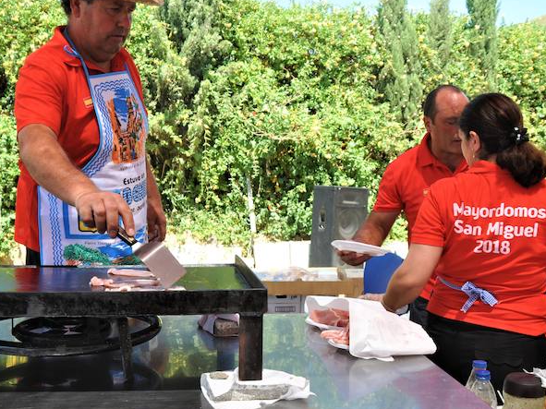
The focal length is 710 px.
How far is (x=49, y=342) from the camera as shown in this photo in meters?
1.64

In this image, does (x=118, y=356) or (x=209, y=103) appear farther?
(x=209, y=103)

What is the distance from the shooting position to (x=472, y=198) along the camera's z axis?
243cm

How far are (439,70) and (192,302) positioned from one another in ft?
27.0

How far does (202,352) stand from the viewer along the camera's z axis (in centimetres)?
188

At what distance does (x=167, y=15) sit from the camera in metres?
7.89

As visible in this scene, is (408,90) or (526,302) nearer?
(526,302)

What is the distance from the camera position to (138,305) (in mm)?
1486

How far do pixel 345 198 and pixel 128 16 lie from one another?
164 inches

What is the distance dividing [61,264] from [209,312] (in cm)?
98

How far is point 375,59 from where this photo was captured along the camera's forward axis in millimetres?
8613

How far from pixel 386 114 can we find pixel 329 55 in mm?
1008

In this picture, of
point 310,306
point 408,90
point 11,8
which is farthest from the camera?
point 408,90

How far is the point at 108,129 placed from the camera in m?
2.34

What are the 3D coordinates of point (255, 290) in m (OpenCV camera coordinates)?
(-0.04, 0.18, 1.52)

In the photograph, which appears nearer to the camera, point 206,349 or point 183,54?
point 206,349

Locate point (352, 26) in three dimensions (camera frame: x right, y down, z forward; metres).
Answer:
(0.97, -2.18, 8.58)

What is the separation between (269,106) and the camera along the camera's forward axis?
26.3 ft

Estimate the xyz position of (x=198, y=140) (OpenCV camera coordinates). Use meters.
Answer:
(-0.84, -0.71, 7.84)

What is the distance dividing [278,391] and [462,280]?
3.83 ft

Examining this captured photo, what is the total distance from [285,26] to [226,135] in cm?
157

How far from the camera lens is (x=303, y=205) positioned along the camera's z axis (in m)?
8.23

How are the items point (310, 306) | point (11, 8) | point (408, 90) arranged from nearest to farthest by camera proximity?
point (310, 306) → point (11, 8) → point (408, 90)
